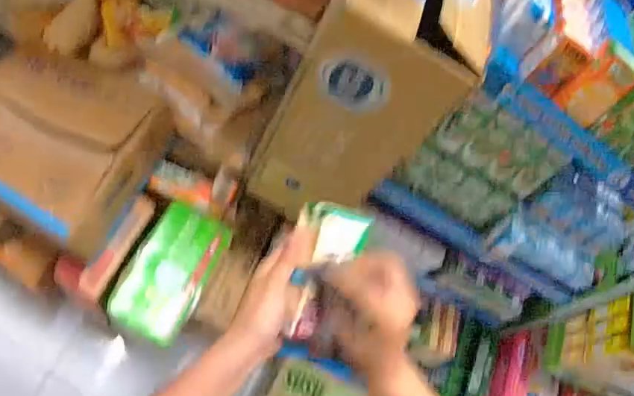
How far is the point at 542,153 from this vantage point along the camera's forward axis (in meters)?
0.561

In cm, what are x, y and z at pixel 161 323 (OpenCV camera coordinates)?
(-29.4, 24.8, 83.1)

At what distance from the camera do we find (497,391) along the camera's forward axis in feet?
3.579

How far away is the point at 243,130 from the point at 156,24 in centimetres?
29.9

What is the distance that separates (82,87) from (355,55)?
0.554 metres

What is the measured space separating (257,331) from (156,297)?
549 millimetres

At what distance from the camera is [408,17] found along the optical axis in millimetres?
481

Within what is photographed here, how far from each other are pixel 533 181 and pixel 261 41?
1.672 feet

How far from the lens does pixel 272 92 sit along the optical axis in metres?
0.811

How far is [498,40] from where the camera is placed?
0.508 m

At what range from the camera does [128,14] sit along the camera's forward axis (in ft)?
2.824

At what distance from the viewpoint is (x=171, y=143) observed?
0.886 meters

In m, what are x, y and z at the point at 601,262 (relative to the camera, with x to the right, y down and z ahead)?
(0.702, 0.172, 0.965)

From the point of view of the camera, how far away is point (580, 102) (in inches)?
17.62

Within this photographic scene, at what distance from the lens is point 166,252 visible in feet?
2.760

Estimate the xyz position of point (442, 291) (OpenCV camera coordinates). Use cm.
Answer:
(25.8, 19.4, 90.3)
